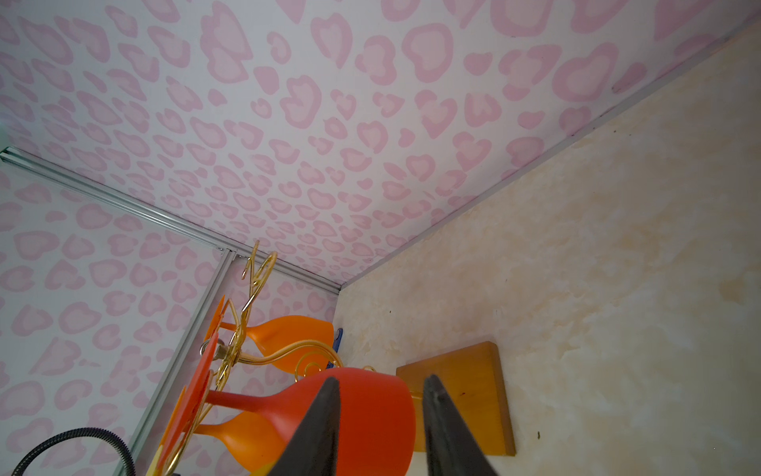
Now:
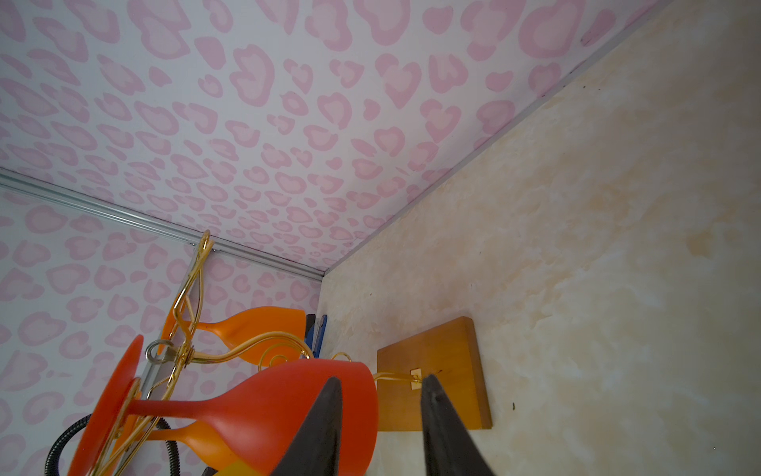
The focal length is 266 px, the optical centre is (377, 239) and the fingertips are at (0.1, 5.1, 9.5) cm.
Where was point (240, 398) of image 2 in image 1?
[292, 398]
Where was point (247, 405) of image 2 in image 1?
[297, 405]
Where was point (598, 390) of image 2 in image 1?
[628, 425]
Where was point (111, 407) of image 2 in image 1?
[198, 393]
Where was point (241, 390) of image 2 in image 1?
[293, 391]
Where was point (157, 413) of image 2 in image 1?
[228, 403]
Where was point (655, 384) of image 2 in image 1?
[686, 423]
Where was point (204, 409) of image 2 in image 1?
[264, 405]
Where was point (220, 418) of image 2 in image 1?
[276, 414]
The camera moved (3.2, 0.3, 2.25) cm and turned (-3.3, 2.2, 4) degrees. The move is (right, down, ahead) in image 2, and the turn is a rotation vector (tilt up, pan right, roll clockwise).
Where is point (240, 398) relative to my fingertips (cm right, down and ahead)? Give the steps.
Same point in image 1: (292, 398)
Lens distortion: small
Corrected for the turn = (292, 398) rotated by (3.3, -2.2, -4) degrees = (294, 385)
Disparity in x = 294 - 240 = 54 px
Pixels from centre = 294 - 377 = -83 px
Depth = (focal length * move right - pixels from centre * move ahead) / disparity = (266 * 3.2 - (-83) * 2.25) / 54 = (851.2 - (-186.75)) / 54 = 1037.95 / 54 = 19.2 cm
Right of the camera ~ -9.9 cm
Down from the camera ~ 10.7 cm
From the fingertips = (right, down, depth) - fingertips = (-9.9, 10.7, 19.2) - (0.1, 5.1, 9.5) = (-10.0, 5.6, 9.7) cm
Between the fingers? no
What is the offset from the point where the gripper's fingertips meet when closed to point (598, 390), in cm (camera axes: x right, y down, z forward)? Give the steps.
Same point in image 1: (628, 425)
Lens distortion: small
Corrected for the turn = (628, 425) rotated by (3.3, -2.2, -4) degrees = (612, 381)
Disparity in x = 612 - 598 = 14 px
Pixels from centre = 612 - 377 = 235 px
Depth = (focal length * move right - pixels from centre * move ahead) / disparity = (266 * 3.2 - 235 * 2.25) / 14 = (851.2 - 528.75) / 14 = 322.45 / 14 = 23.0 cm
Right of the camera ~ 19.2 cm
Down from the camera ~ 12.2 cm
From the fingertips = (right, down, depth) - fingertips = (19.2, 12.2, 23.0) - (0.1, 5.1, 9.5) = (19.1, 7.1, 13.5) cm
Between the fingers? no
